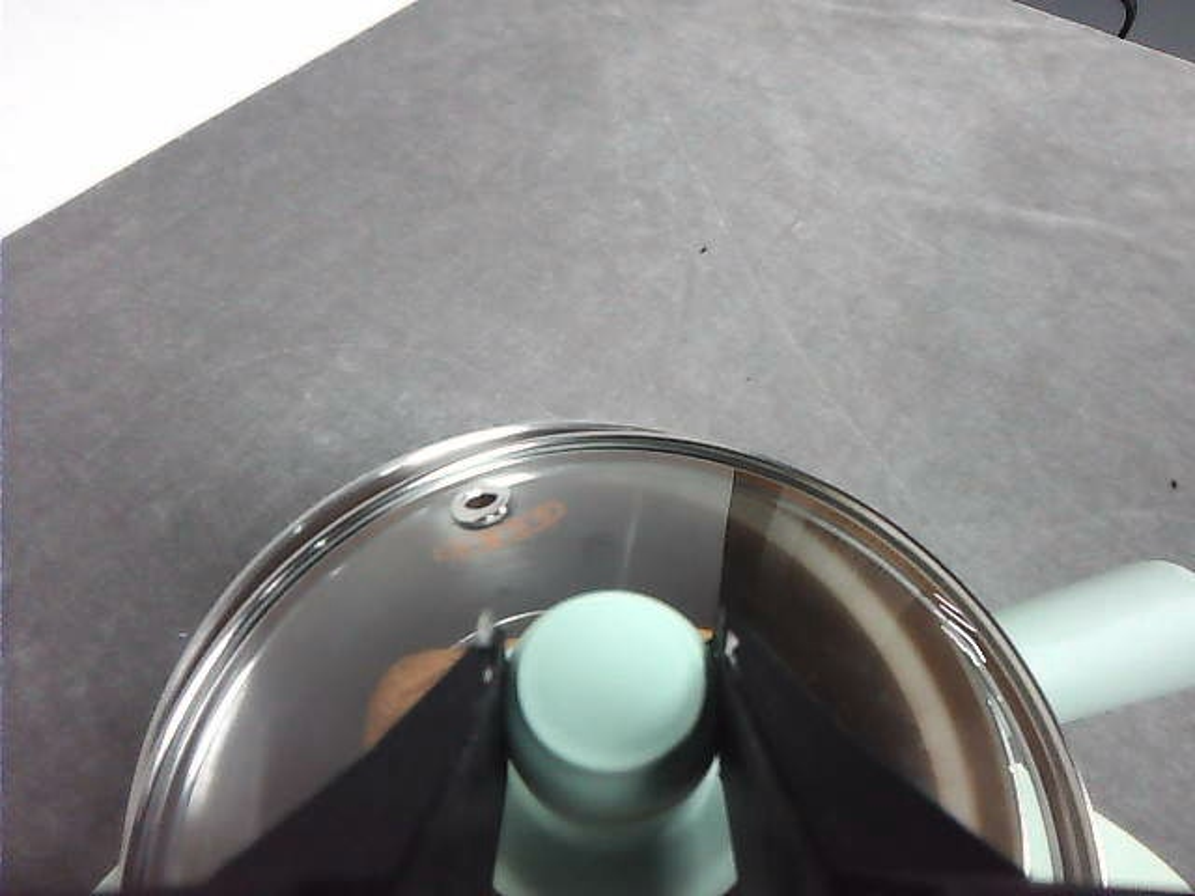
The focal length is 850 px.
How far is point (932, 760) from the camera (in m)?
0.15
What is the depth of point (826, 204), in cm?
47.1
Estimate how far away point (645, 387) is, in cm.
39.0
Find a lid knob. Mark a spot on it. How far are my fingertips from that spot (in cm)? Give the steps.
Where the fingertips would meet: pixel (618, 651), depth ≈ 12.3 cm
Lid knob: pixel (607, 728), depth ≈ 10.5 cm
Forward = object depth − fingertip depth = 10.5 − 12.3 = -1.8 cm
Right of the fingertips ≈ -0.1 cm
Down from the fingertips ≈ 0.5 cm
Total distance = √(forward² + right² + down²) = √((-1.8)² + (-0.1)² + 0.5²) = 1.9 cm
